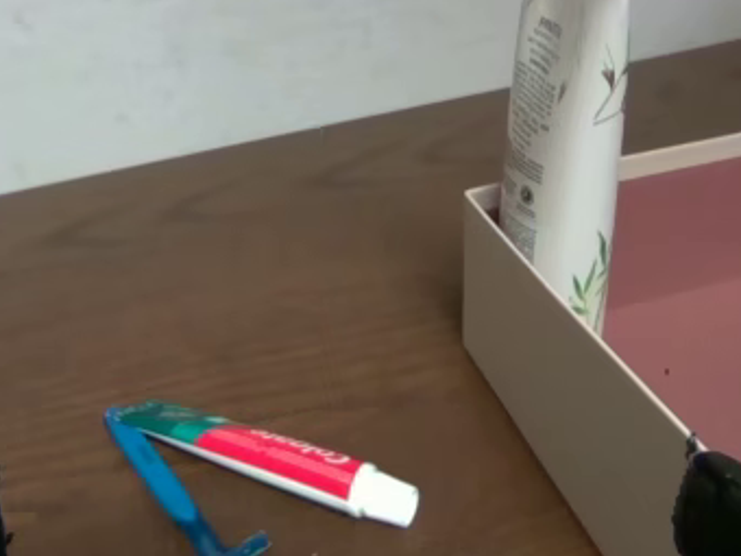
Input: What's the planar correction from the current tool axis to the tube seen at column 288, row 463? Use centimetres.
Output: 1.5 cm to the left, 14.0 cm down
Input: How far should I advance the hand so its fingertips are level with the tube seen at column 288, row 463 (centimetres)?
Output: 15.4 cm
